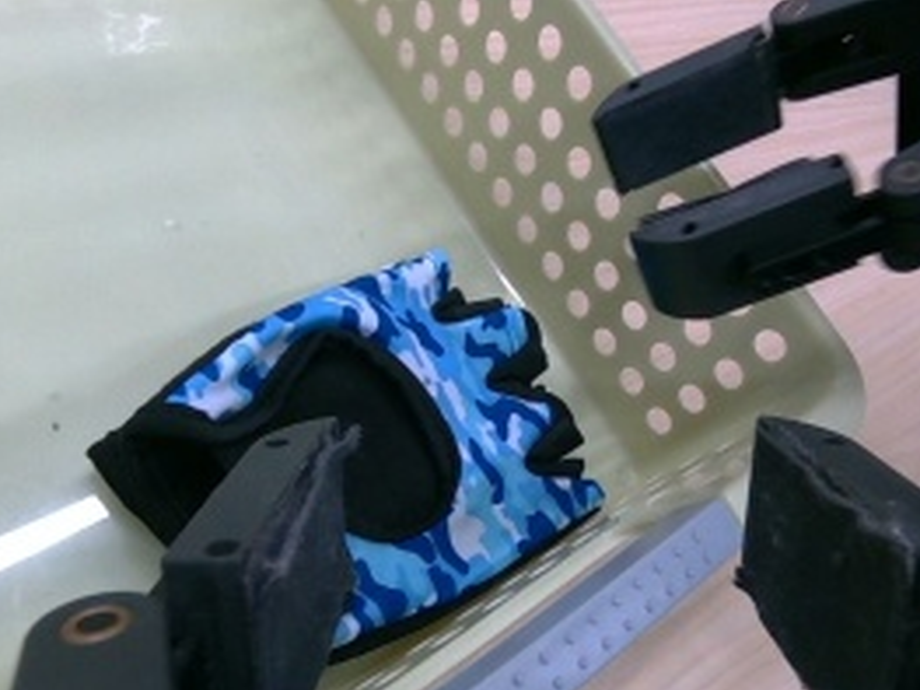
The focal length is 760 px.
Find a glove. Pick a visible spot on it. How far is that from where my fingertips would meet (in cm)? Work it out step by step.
Where the fingertips would meet: pixel (554, 467), depth ≈ 11.4 cm
Glove: pixel (390, 355), depth ≈ 18.9 cm
Forward = object depth - fingertip depth = 18.9 - 11.4 = 7.5 cm
Right of the fingertips ≈ -3.4 cm
Down from the fingertips ≈ -2.3 cm
Straight-line distance = √(forward² + right² + down²) = √(7.5² + (-3.4)² + (-2.3)²) = 8.5 cm
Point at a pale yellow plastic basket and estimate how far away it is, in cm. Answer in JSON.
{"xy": [64, 176], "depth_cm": 20.8}
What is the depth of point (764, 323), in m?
0.198
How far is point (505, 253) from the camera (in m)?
0.257
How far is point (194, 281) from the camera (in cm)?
21.2
